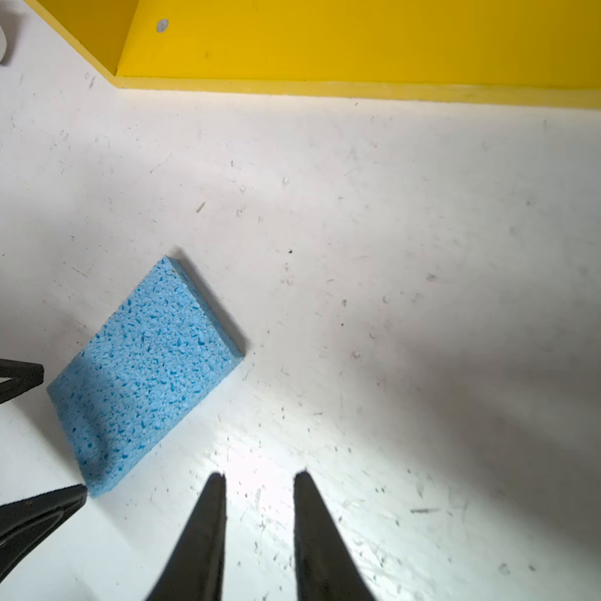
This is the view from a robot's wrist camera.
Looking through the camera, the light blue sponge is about 19.2 centimeters away.
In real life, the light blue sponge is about 12.0 centimeters long.
